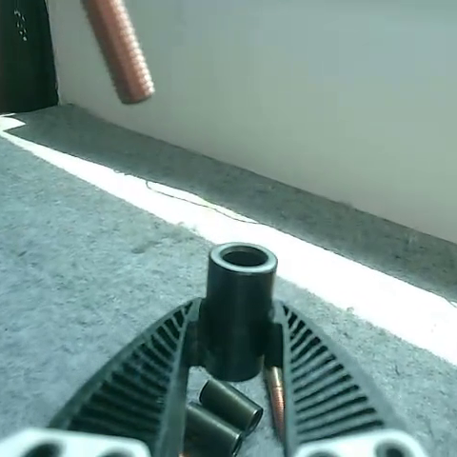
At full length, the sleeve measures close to 0.04 m.
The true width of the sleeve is 0.02 m.
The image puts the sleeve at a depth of 0.11 m.
